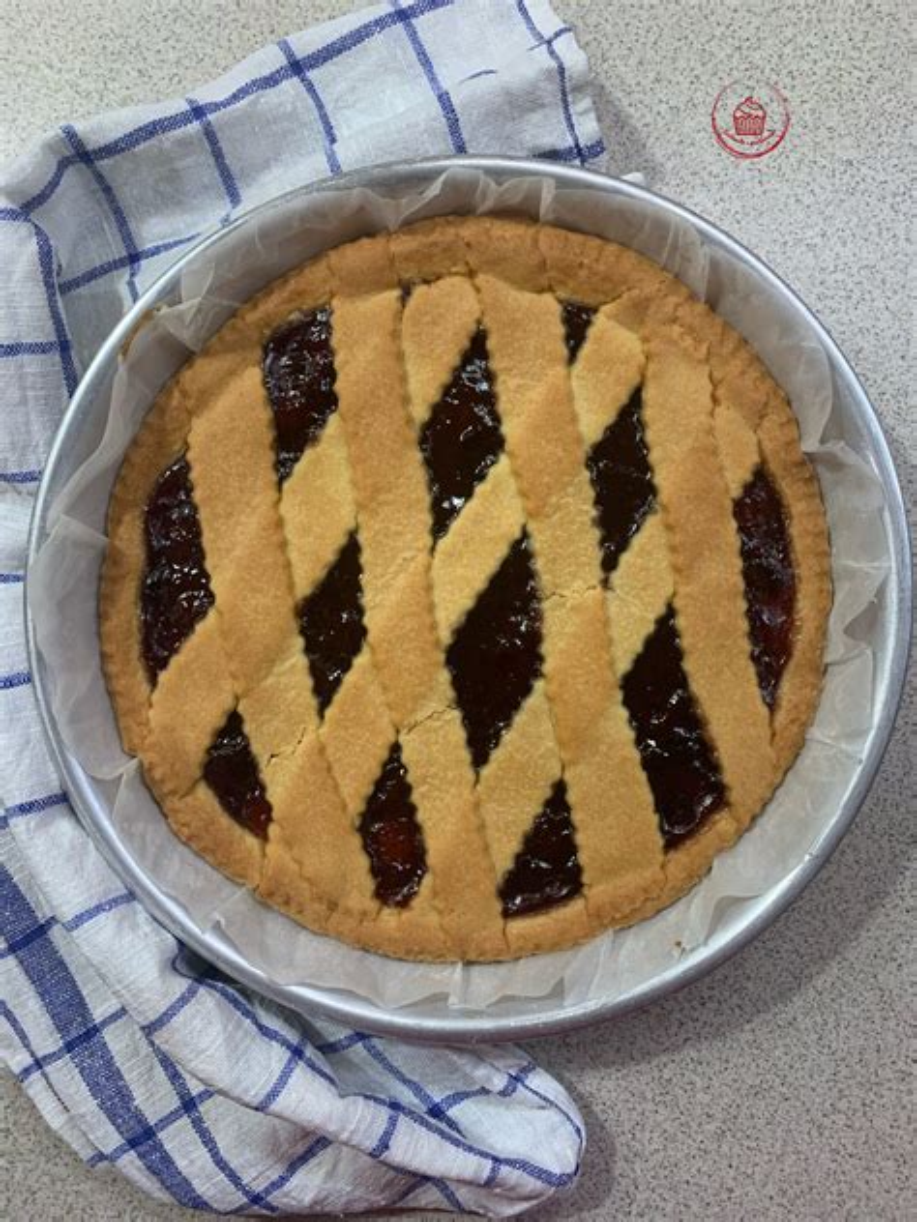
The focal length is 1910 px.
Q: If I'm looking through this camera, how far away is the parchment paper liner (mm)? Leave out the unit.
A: 615
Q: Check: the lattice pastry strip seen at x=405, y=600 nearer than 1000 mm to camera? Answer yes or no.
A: yes
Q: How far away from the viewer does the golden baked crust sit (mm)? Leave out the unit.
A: 604
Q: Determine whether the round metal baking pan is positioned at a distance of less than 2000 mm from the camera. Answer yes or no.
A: yes
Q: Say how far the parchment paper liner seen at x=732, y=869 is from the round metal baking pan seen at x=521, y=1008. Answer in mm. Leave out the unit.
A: 82
